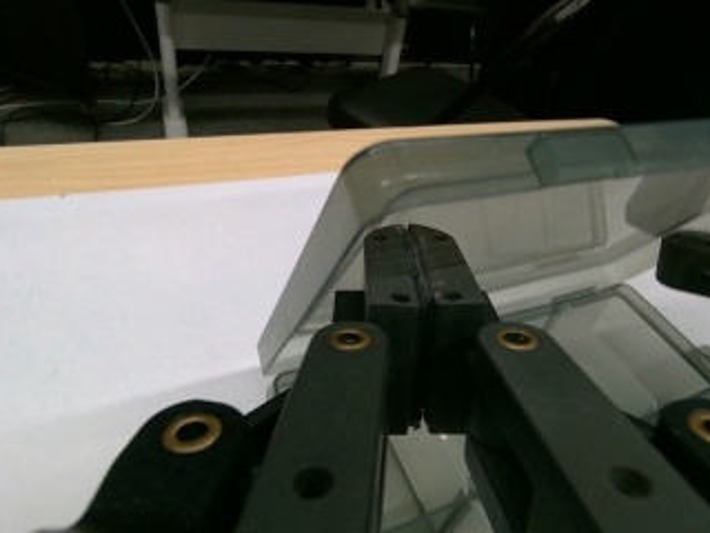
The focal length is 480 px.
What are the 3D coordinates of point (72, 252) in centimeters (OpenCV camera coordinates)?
(-15.7, -0.8, 27.2)

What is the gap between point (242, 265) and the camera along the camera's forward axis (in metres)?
0.283

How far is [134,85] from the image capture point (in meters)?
1.754

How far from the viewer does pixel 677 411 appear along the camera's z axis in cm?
6.0

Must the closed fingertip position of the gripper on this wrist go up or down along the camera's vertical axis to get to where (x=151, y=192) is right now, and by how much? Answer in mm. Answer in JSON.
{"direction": "up", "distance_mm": 51}

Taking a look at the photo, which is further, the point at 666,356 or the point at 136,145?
the point at 136,145

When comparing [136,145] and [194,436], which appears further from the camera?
[136,145]

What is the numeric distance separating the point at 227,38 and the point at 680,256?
5.195 feet

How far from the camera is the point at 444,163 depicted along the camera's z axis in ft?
0.295

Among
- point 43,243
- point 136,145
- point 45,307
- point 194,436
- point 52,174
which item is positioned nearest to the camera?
point 194,436

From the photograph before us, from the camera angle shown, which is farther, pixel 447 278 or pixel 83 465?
pixel 83 465

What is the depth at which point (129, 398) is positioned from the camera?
21.4cm

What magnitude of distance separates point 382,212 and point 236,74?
2.071 m

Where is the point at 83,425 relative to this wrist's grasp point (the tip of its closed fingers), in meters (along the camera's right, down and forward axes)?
(-0.126, 0.064, 0.091)

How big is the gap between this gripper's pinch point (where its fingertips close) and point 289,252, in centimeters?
19.5

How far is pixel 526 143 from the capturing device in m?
0.098

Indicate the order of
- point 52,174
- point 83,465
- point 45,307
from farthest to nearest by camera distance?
point 52,174
point 45,307
point 83,465

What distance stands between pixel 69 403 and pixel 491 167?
0.203 meters

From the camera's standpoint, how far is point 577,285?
24.8 centimetres

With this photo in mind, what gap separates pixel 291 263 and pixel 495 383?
0.759ft

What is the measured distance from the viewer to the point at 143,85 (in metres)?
1.757

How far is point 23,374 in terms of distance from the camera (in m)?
0.215

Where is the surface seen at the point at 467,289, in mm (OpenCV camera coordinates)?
(20, 4, 86)

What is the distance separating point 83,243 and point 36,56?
141.1 centimetres

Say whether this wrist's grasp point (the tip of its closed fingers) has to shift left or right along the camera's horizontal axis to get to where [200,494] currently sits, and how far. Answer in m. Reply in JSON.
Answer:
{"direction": "left", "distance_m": 0.031}

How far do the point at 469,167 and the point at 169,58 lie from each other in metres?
1.577

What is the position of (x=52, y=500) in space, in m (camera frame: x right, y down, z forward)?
(-0.112, 0.086, 0.180)
